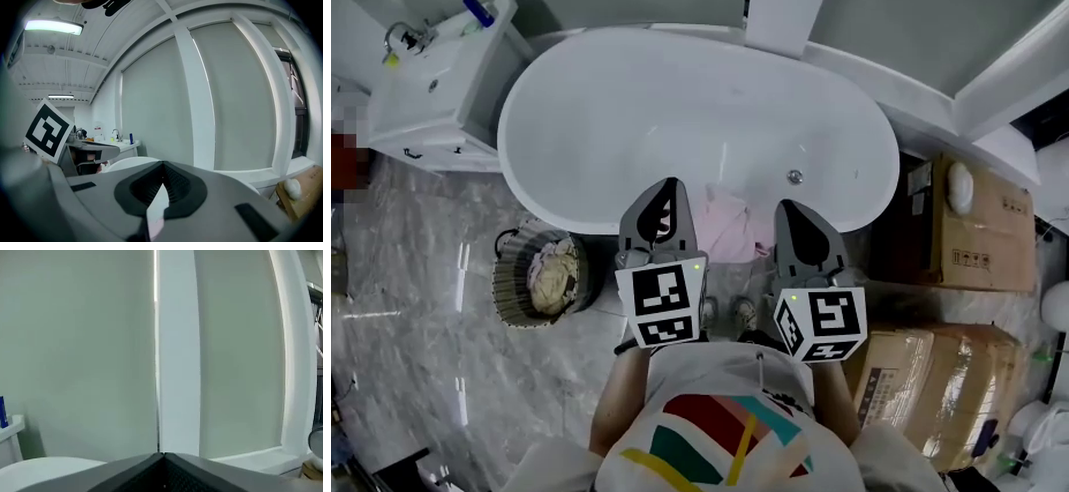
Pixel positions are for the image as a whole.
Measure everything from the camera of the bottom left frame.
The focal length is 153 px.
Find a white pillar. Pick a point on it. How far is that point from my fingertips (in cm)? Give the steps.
Where the fingertips would meet: at (174, 450), depth ≈ 11.0 cm
White pillar: at (172, 323), depth ≈ 77.3 cm
Ahead = object depth - fingertip depth = 77.3 - 11.0 = 66.3 cm
Right of the fingertips ≈ 3.6 cm
Down from the fingertips ≈ -34.7 cm
Distance = sqrt(ahead^2 + right^2 + down^2) = sqrt(66.3^2 + 3.6^2 + (-34.7)^2) = 74.9 cm
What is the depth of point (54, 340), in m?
0.83
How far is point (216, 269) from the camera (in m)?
0.92
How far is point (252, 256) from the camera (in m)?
0.95
